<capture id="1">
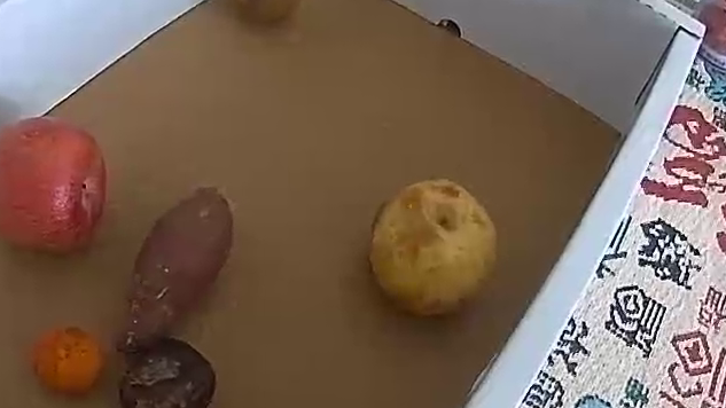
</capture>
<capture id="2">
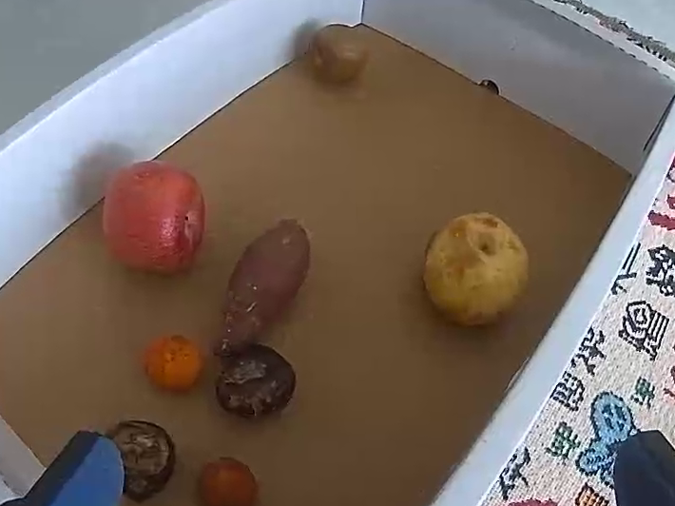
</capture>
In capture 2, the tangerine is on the left.
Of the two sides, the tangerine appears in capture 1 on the left.
